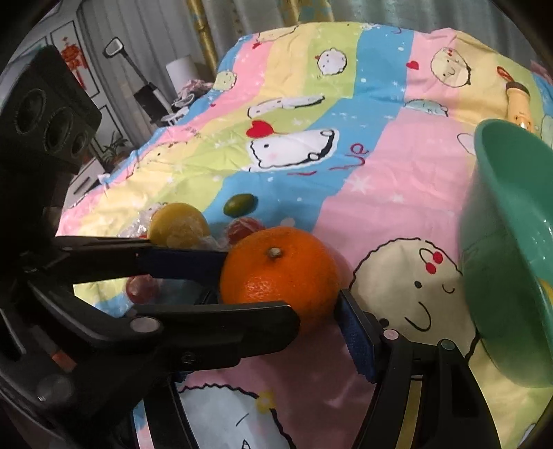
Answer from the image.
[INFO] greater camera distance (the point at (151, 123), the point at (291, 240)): the point at (151, 123)
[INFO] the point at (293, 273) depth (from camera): 0.095 m
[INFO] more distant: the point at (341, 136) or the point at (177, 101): the point at (177, 101)
